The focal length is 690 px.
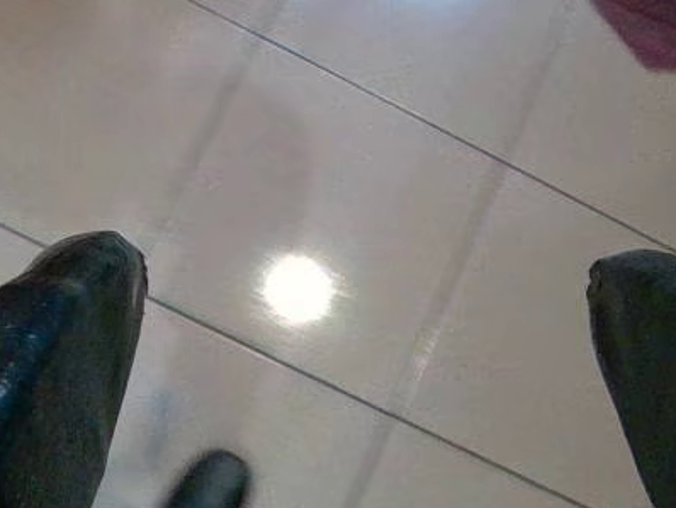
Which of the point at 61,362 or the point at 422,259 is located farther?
the point at 422,259

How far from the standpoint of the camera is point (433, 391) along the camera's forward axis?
2.209ft

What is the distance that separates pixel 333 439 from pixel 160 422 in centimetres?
16.1

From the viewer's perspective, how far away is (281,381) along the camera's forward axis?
2.136 ft

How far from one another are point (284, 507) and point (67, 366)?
24.01 inches

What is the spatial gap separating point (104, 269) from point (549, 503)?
689 mm

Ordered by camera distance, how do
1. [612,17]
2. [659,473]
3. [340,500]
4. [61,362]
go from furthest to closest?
[612,17] → [340,500] → [659,473] → [61,362]

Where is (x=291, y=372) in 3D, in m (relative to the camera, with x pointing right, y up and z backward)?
(-0.045, -0.111, -0.654)

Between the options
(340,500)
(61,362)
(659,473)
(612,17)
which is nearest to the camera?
(61,362)

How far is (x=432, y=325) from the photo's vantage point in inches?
26.84

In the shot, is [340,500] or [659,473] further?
[340,500]

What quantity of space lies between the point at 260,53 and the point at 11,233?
11.81 inches

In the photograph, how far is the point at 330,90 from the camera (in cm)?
70.6

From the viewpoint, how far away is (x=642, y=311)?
0.088 m

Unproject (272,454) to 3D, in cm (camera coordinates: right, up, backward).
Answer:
(-6.1, -18.4, -64.0)

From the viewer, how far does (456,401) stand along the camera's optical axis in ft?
2.215

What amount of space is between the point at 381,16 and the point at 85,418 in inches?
27.87

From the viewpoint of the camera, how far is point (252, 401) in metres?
0.643

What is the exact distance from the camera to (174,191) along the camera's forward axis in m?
0.661

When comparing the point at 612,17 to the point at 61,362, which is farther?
the point at 612,17

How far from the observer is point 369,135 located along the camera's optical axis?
70.5 centimetres

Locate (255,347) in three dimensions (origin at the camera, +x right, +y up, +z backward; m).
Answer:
(-0.078, -0.088, -0.652)

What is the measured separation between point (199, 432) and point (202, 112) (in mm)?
306
